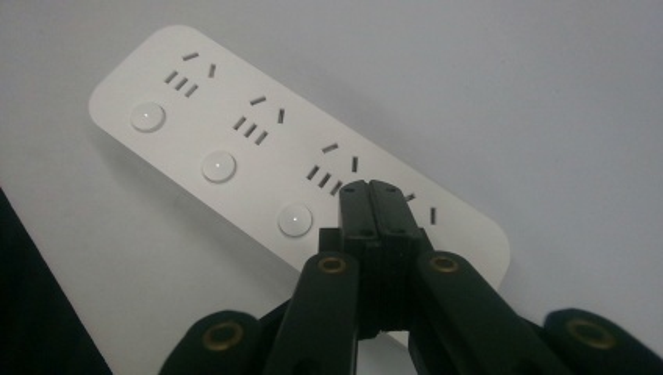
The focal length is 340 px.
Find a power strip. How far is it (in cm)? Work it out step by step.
Location: (243, 142)
Endpoints: (260, 243), (338, 122)
Apparent span = √((338 − 260)² + (243 − 122)²) = 144 px
Physical span ≈ 6.6 cm
Depth = focal length × physical span / apparent span = 340 × 6.6 / 144 = 15.6 cm
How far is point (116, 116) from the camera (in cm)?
15.6
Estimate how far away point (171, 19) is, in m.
0.210
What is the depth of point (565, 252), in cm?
18.1
